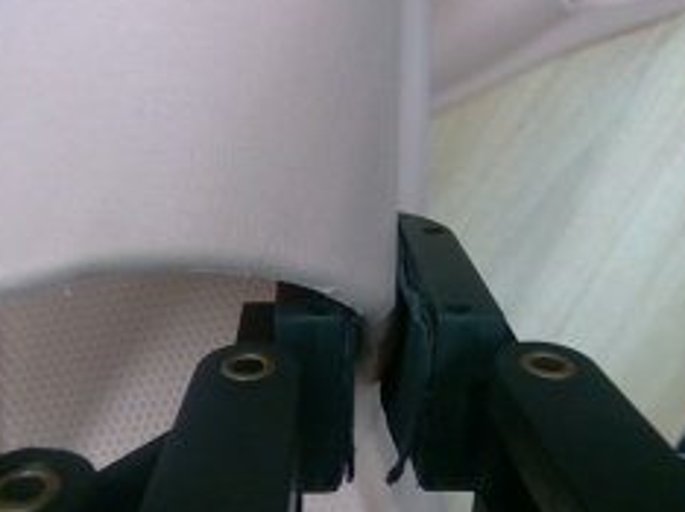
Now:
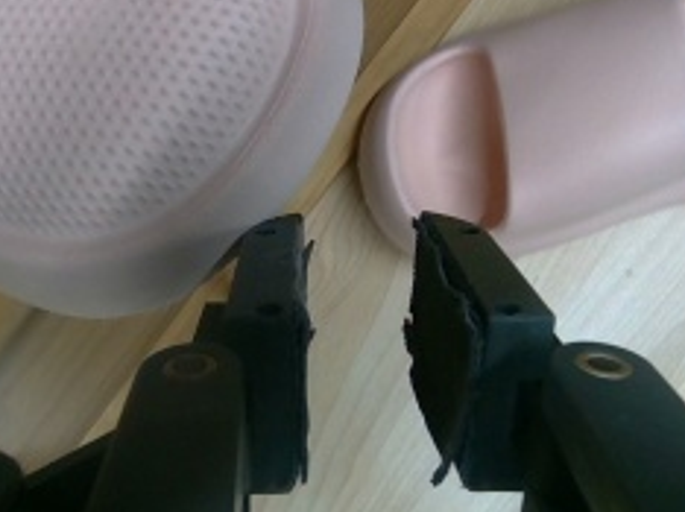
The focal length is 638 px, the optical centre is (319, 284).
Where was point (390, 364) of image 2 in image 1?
hidden
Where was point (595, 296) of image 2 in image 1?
[492, 147]
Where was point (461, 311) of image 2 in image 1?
on the gripper
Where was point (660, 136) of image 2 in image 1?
out of view
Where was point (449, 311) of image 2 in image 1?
on the gripper
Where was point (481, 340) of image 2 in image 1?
on the gripper
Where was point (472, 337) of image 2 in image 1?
on the gripper
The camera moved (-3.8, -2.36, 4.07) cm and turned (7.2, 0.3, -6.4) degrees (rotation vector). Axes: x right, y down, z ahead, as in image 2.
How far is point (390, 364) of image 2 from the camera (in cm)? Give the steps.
Match in image 1: hidden, so can't triangulate
Estimated depth ≈ 30.5 cm
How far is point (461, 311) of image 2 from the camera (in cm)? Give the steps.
Match in image 1: it moves with the camera, so can't triangulate
Estimated depth ≈ 9.0 cm
